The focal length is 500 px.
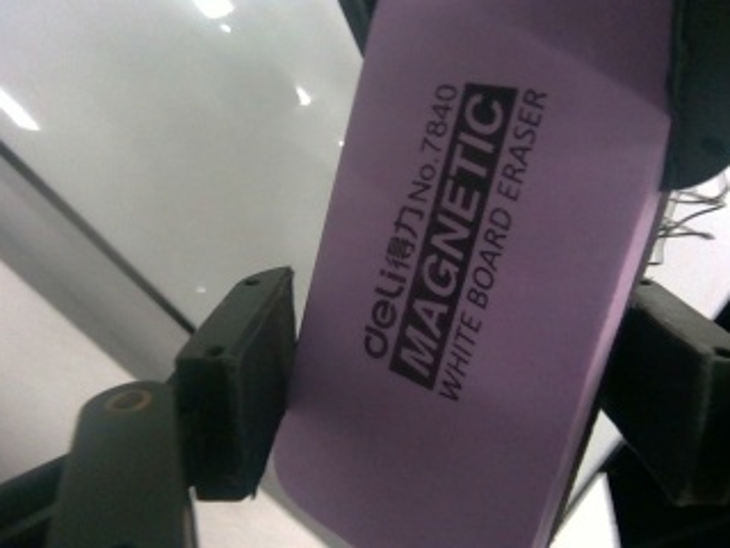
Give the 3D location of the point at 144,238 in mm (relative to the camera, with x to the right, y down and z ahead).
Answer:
(-67, -11, 156)

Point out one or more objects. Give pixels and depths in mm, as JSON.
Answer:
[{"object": "eraser", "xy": [461, 284], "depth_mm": 76}]

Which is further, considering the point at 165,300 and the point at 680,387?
the point at 165,300

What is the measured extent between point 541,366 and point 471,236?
22 millimetres

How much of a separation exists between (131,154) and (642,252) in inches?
5.71

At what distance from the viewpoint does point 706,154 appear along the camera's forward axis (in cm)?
5.8

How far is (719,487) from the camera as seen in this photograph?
62 millimetres

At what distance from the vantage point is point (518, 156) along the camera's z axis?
0.071 meters

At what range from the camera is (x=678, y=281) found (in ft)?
0.694

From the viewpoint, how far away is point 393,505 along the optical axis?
0.265ft

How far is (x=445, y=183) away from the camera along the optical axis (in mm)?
76

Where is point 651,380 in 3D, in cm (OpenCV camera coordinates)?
(4.2, 1.6, 7.0)

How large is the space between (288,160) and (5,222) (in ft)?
0.303

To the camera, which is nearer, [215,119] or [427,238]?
[427,238]

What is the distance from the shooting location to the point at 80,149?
0.499ft

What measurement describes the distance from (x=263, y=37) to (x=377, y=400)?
13.3cm

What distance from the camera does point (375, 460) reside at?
3.32 inches

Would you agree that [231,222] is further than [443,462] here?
Yes
